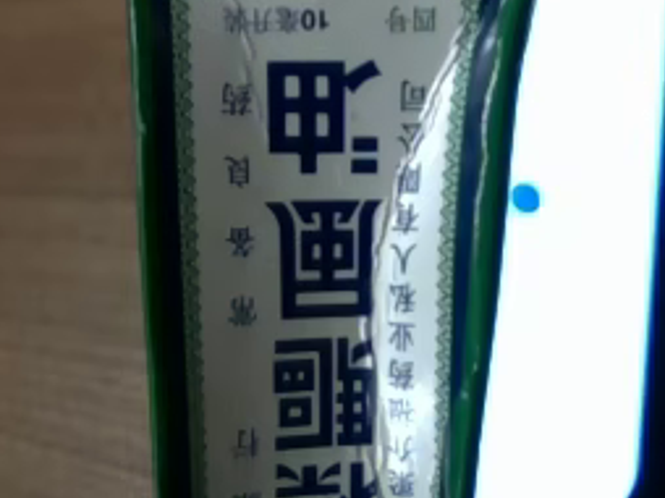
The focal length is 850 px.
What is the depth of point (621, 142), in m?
0.152
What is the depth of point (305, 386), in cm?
6.5
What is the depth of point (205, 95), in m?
0.060
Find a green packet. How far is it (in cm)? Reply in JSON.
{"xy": [325, 19], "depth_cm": 5.9}
